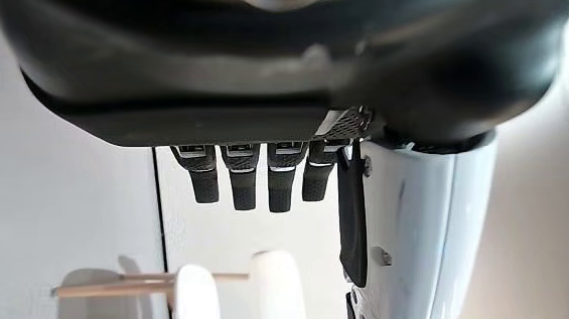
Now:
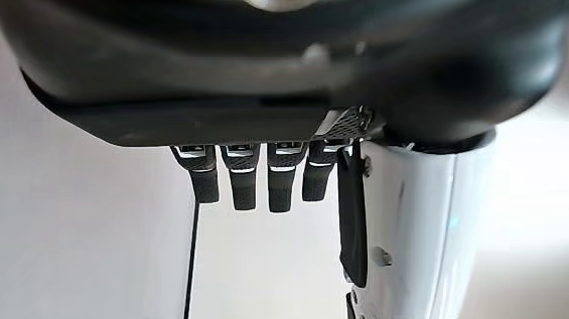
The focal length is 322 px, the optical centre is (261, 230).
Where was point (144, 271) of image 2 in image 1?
[108, 204]
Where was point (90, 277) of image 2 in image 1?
[47, 211]
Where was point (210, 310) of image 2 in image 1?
[187, 238]
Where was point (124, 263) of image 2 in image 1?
[83, 195]
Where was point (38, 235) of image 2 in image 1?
out of view
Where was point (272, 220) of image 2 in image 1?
hidden
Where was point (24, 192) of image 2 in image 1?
out of view
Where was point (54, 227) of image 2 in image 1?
out of view
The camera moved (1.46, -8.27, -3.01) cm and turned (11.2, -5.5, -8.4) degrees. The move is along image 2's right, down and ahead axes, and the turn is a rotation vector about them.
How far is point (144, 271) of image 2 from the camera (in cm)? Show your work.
Match in image 1: (108, 204)
Lens distortion: small
Without the rotation = (108, 204) rotated by (-11.2, 5.5, 8.4) degrees = (145, 248)
Disparity in y = 248 − 271 = -23 px
Pixels from centre = 248 − 230 = 18 px
Depth = (focal length × move down − pixels from centre × move ahead) / disparity = (322 × (-8.27) − 18 × (-3.01)) / (-23) = (-2662.94 − (-54.18)) / (-23) = -2608.76 / (-23) = 113.4 cm
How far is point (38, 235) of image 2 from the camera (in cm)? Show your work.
Match in image 1: out of view, so can't triangulate
Estimated depth ≈ 69.5 cm
